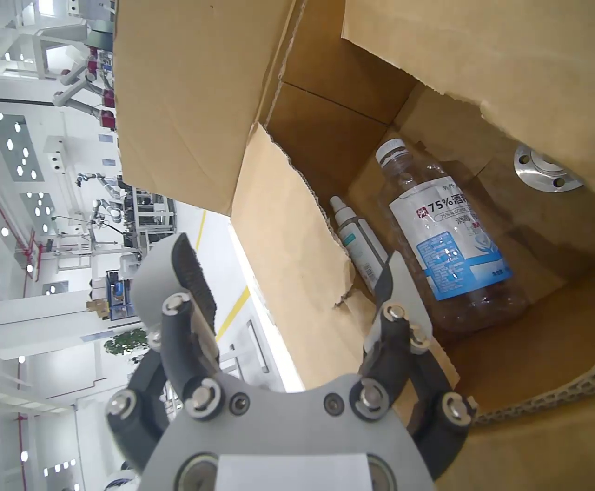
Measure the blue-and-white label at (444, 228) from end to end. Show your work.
True size ≈ 9.3 cm
Edge pixels: (422, 184), (476, 289)
Size in pixels = √((476 - 422)² + (289 - 184)²) = 118 px
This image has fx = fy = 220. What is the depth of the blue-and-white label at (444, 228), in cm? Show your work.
Depth = focal length · true size / size in pixels = 220 · 9.3 / 118 = 17.3 cm
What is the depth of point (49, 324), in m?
4.224
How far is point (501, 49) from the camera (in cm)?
7.6
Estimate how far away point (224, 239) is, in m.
2.428
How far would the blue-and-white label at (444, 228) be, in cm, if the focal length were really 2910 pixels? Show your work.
Depth = focal length · true size / size in pixels = 2910 · 9.3 / 118 = 229.3 cm
